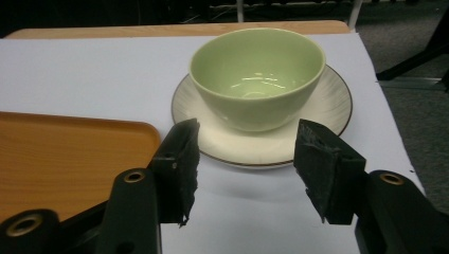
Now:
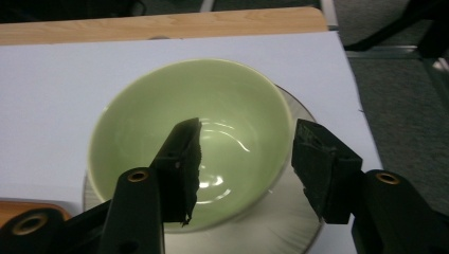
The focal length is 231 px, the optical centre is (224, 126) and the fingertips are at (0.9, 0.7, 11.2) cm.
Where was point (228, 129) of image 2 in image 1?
[274, 82]
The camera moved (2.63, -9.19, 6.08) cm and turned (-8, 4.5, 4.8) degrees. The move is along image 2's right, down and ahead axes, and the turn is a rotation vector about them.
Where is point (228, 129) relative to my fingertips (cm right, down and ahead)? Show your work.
Same point in image 1: (274, 82)
Lens distortion: small
Without the rotation = (274, 82) rotated by (8, -4.5, -4.8) degrees = (252, 45)
Disparity in y = 45 - 129 = -84 px
Pixels from centre = 45 - 126 = -81 px
Depth = (focal length * move down - pixels from centre * move ahead) / disparity = (231 * (-9.19) - (-81) * 6.08) / (-84) = (-2122.89 - (-492.48)) / (-84) = -1630.41 / (-84) = 19.4 cm
Right of the camera = (x - centre x) * depth / focal length = (228 - 224) * 19.4 / 231 = 0.3 cm
Down from the camera = (y - centre y) * depth / focal length = (129 - 126) * 19.4 / 231 = 0.3 cm
From the fingertips = (right, down, depth) - fingertips = (0.3, 0.3, 19.4) - (0.9, 0.7, 11.2) = (-0.6, -0.4, 8.2) cm
If I closed now, would that point be between the fingertips? no
